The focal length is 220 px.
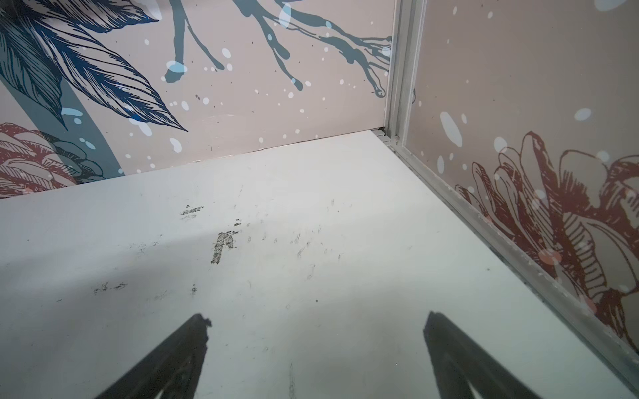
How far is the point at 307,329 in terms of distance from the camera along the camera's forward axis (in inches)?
7.49

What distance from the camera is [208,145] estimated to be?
1.506 feet

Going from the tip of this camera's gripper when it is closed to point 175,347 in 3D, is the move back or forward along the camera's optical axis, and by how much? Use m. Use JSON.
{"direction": "back", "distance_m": 0.020}

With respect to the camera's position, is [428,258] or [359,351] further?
[428,258]

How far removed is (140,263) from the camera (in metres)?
0.258

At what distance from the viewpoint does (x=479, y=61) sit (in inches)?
11.32

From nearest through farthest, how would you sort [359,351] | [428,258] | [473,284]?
[359,351]
[473,284]
[428,258]

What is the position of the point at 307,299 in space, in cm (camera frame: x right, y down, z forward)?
(-1.0, 9.1, 21.0)

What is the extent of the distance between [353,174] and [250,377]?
271mm

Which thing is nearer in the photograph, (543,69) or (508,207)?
(543,69)

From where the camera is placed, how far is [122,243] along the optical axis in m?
0.285

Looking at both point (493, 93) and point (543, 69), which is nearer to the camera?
point (543, 69)

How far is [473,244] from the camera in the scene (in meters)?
0.241

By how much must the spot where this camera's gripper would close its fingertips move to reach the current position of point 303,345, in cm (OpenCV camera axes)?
(-1.1, 6.3, 8.7)

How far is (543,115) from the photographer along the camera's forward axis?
9.05 inches

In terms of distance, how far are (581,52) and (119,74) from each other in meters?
0.589

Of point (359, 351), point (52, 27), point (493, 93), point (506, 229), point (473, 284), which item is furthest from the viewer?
point (52, 27)

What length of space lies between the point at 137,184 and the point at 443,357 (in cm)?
47.9

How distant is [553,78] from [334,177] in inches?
10.15

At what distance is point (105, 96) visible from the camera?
1.258 feet

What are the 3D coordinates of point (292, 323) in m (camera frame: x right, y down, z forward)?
(-0.022, 0.104, 0.195)

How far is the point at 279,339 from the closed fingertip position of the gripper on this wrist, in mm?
114

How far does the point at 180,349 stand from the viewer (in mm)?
76

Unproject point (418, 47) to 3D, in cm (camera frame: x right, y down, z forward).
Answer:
(17.6, -24.7, 39.7)

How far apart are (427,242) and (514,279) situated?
0.077 metres

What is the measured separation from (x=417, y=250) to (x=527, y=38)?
23.3 centimetres

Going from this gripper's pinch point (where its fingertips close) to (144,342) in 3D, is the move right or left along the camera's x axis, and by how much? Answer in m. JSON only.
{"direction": "left", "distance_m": 0.148}
